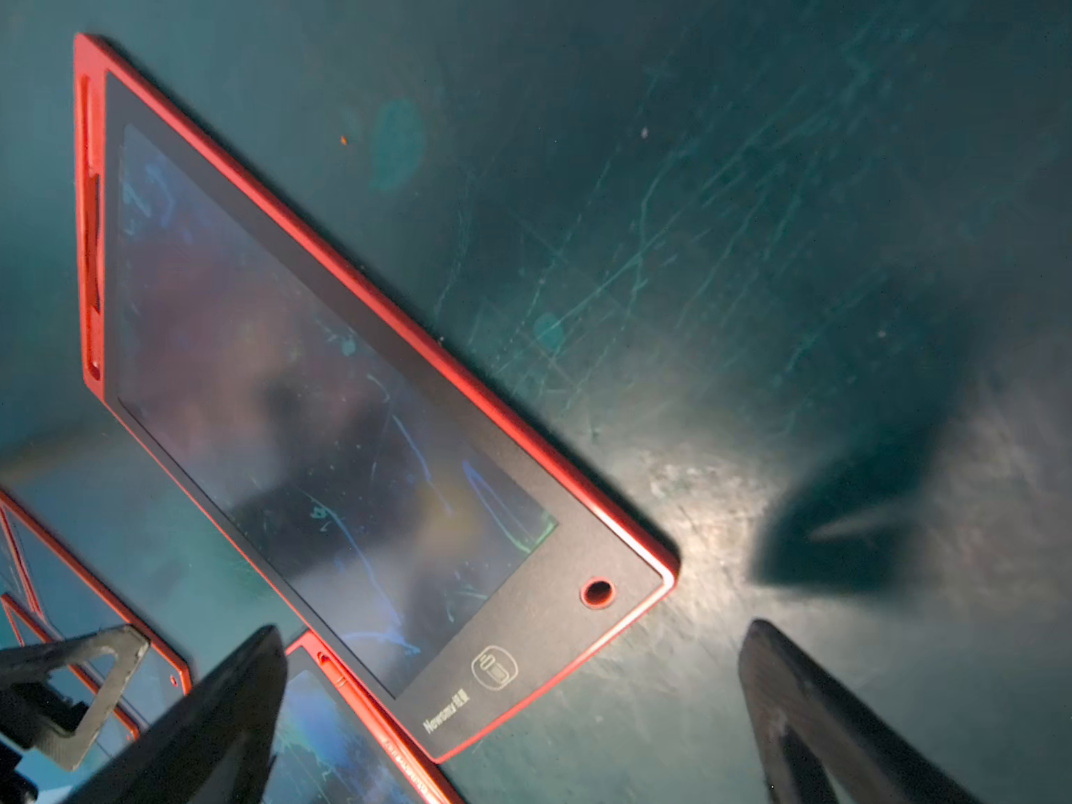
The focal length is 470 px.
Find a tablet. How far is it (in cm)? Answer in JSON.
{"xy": [457, 560], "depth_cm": 14.5}
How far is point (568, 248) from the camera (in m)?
0.098
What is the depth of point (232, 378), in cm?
16.6
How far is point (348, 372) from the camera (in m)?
0.139
